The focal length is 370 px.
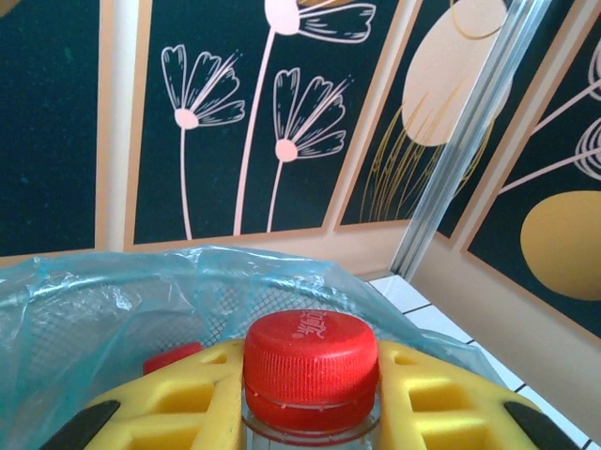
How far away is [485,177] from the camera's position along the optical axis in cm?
70.2

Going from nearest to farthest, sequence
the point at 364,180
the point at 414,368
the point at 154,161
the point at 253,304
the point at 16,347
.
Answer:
the point at 414,368 < the point at 16,347 < the point at 253,304 < the point at 154,161 < the point at 364,180

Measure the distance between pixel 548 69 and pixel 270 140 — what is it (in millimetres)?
485

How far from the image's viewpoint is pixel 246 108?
17.66 inches

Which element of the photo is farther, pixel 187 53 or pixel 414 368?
pixel 187 53

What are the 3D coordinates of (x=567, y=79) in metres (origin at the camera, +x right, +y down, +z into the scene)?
(0.430, -0.237, 0.587)

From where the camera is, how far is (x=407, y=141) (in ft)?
2.128

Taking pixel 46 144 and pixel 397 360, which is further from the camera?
pixel 46 144

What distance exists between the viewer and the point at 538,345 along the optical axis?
0.644 metres

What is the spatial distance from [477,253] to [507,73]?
332 millimetres

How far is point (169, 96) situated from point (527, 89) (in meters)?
0.592

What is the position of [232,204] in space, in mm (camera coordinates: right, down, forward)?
(-92, -31, 514)

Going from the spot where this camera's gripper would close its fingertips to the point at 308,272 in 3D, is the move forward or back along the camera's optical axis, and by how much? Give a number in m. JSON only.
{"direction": "forward", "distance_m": 0.095}

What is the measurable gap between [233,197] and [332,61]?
0.726ft

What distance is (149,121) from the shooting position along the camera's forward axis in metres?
0.394

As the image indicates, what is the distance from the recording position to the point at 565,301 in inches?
24.10

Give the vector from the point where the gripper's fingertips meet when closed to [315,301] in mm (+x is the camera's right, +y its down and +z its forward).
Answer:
(8, 4, 99)

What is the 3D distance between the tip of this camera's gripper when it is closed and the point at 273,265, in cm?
9.4

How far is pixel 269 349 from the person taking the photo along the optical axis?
0.076 meters

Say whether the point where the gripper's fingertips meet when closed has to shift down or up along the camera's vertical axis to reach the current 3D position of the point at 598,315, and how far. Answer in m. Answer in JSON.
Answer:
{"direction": "down", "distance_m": 0.105}

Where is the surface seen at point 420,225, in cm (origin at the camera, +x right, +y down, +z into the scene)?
(26.1, -0.4, 79.7)

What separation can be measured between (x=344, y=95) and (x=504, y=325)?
1.700 feet

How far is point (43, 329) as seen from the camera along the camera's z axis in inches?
5.54

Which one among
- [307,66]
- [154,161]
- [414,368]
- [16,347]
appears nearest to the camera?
[414,368]

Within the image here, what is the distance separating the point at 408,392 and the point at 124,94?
391mm

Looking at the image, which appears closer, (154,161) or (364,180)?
(154,161)

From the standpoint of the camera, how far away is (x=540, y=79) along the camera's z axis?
0.616 meters
